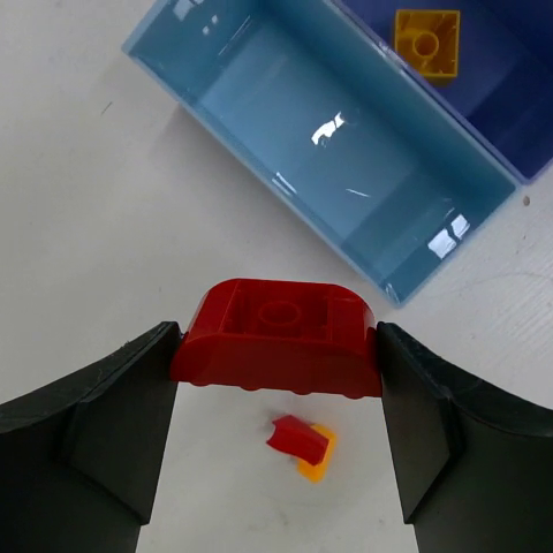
(1) Scanning sideways across the image, starting from which edge, right or left, would the periwinkle bin at 394,164 turn up sooner?
Solution: Right
(2) Would denying that the yellow lego at 426,33 is to the left of the red curved lego at 296,336 be a mistake?
Solution: No
(3) Which way should I push the red curved lego at 296,336 to get it closer to the yellow lego at 426,33: left or right, from the camera's view?
Solution: Right
(4) If every pixel's x were replaced by width minus x, which side would the periwinkle bin at 394,164 land on, right or left?
Solution: Left
(5) If you crop this photo from the top edge downward, is the yellow lego at 426,33 the last of the two to be cut away, compared with the red curved lego at 296,336?
Solution: No
